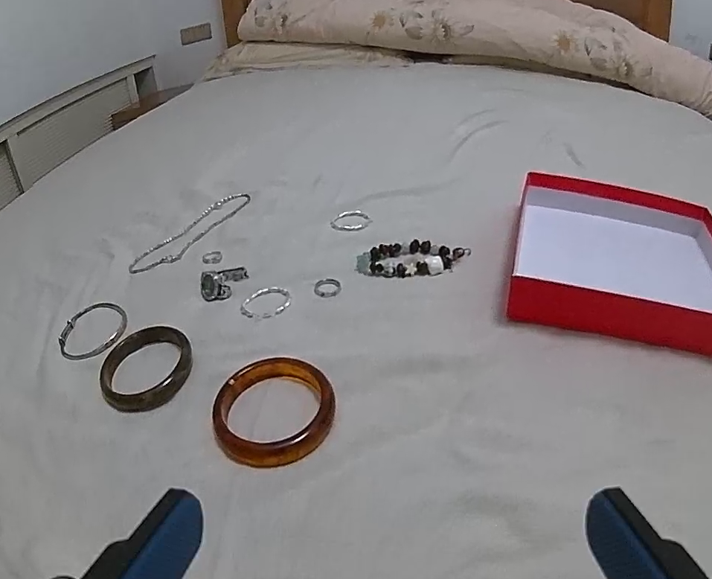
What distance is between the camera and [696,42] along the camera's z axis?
131.0cm

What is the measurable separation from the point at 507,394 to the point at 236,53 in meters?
1.604

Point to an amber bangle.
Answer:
[274,412]

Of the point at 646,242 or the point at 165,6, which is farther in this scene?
the point at 165,6

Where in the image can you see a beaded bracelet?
(413, 258)

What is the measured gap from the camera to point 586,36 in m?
1.095

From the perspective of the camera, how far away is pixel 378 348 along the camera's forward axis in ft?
0.987

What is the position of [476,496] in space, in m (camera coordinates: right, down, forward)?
(0.060, 0.103, 0.206)

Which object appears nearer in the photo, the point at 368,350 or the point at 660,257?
the point at 368,350

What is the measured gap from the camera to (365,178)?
0.536 metres

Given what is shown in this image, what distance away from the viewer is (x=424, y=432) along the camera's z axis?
9.52 inches

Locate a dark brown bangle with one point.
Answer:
(146, 366)

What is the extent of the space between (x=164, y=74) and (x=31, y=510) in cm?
228.5

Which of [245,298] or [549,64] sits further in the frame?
[549,64]

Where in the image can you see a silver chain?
(190,232)

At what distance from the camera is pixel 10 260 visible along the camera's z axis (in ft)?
1.667

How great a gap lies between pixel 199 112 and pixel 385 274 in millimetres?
878

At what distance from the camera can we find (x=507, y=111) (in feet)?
2.621

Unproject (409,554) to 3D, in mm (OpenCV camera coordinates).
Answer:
(23, 122, 185)

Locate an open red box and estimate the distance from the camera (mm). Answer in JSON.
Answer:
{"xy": [632, 303], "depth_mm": 262}

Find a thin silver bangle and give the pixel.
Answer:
[93, 330]

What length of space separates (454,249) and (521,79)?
3.177 ft

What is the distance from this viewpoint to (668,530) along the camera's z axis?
16.9cm
